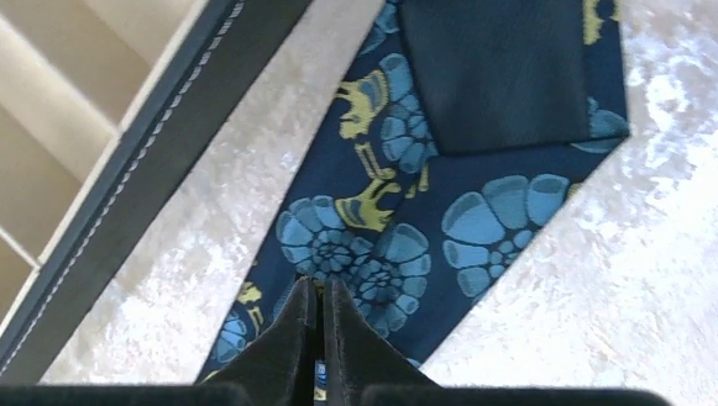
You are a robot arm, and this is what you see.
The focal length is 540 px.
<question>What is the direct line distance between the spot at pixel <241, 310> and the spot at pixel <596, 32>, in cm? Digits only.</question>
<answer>14.7</answer>
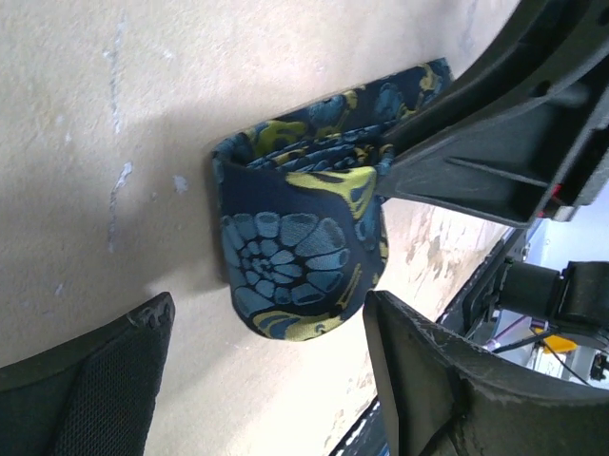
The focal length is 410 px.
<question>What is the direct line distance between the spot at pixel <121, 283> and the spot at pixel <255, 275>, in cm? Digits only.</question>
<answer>4.7</answer>
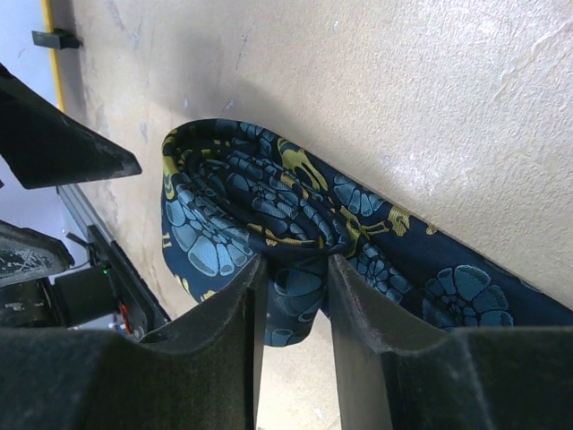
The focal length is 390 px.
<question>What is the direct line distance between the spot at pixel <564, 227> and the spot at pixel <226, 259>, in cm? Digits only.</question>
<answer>11.6</answer>
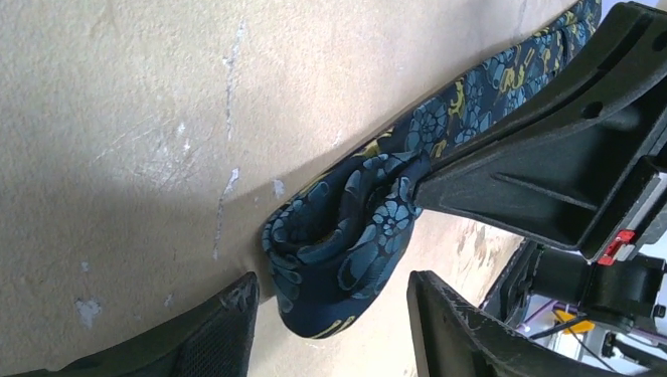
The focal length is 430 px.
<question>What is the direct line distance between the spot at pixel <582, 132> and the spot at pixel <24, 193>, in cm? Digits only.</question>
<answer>18.7</answer>
